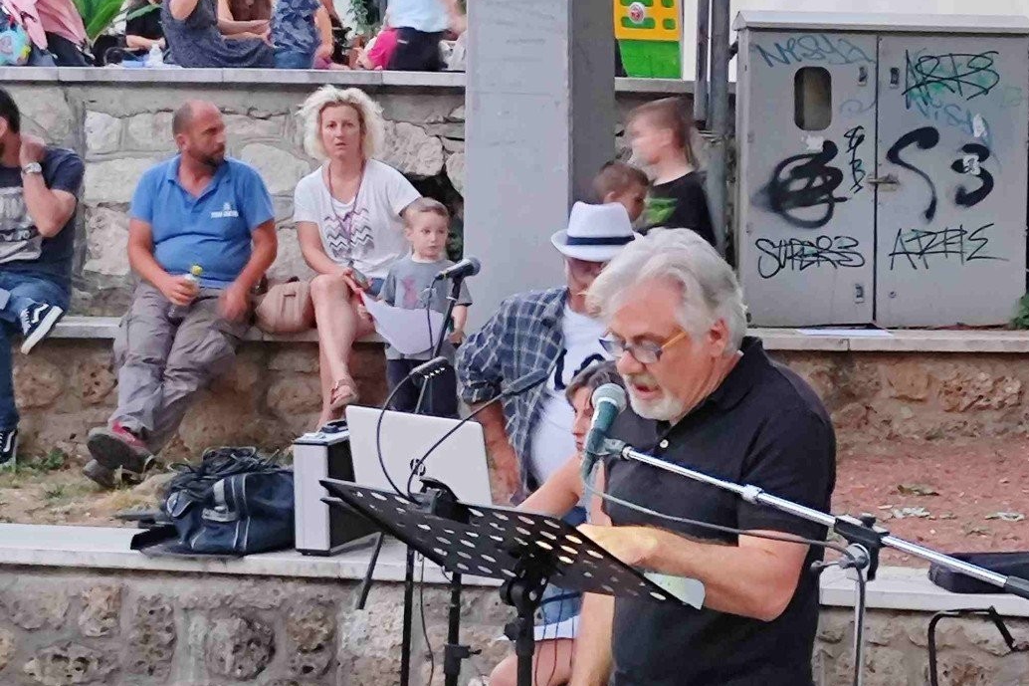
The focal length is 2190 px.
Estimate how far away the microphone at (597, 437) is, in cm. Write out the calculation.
Edge pixels: (608, 381), (589, 486)
Real span parallel to the image plane: about 17.6 cm
Span in the image = sqrt((608 - 589)^2 + (486 - 381)^2) = 107 px
Distance from the camera = focal length * real span / span in the image = 2190 * 17.6 / 107 = 360.2 cm
